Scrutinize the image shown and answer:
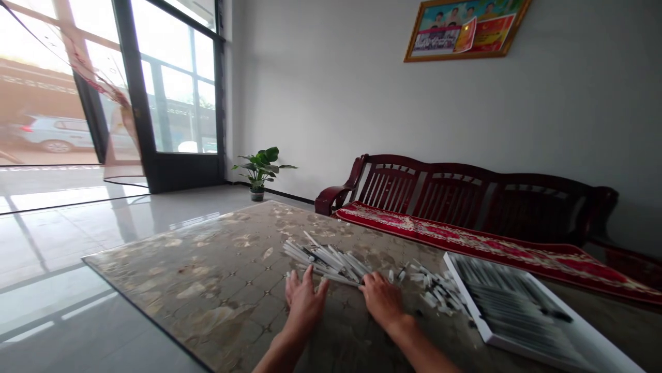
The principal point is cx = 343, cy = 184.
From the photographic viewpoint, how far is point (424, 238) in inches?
37.52

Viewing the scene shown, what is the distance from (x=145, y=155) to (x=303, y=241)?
221.4 centimetres

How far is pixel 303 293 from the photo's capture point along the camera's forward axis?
317mm

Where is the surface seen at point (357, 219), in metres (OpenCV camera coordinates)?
(0.094, 0.305, 1.072)

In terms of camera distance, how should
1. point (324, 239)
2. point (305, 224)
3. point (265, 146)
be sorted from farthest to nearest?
1. point (265, 146)
2. point (305, 224)
3. point (324, 239)

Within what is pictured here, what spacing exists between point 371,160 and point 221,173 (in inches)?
87.95

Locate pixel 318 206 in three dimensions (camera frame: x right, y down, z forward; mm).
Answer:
(-174, 206, 1120)

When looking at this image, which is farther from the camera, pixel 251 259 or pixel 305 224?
pixel 305 224

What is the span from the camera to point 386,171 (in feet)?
4.947

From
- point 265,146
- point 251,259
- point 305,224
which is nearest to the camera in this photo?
point 251,259

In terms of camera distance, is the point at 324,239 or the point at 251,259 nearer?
the point at 251,259

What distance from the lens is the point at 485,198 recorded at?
4.264 ft

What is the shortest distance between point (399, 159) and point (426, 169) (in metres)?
0.250

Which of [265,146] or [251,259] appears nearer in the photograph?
[251,259]

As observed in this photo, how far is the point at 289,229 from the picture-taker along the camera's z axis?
25.76 inches

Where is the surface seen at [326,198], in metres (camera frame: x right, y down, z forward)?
(-0.115, 0.124, 1.096)

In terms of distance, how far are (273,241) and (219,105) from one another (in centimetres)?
257.4

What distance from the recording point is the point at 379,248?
60.1 centimetres

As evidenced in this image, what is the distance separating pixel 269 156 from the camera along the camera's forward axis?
1.811 m

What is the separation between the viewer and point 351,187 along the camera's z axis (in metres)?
1.561

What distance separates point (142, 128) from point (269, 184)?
4.236 feet

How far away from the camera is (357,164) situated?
1.550 meters

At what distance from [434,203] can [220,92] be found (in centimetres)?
293.4
